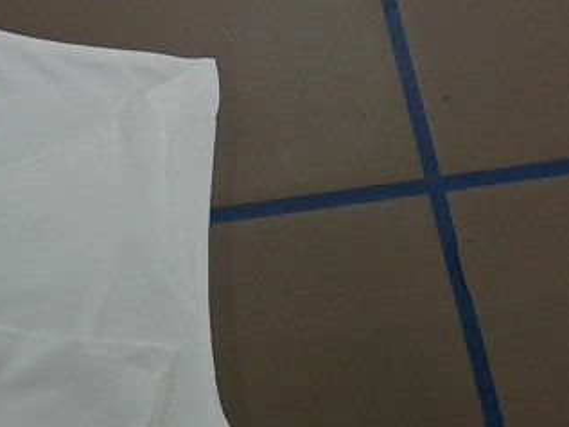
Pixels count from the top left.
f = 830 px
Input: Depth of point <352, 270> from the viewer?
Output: 0.491 meters
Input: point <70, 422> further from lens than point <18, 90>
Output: No
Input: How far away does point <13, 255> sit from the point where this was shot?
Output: 0.475 meters
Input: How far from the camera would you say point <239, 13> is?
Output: 0.552 meters
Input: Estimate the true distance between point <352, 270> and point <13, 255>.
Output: 0.199 meters
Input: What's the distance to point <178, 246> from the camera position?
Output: 0.483 meters
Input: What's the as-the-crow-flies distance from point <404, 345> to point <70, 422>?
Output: 0.191 meters
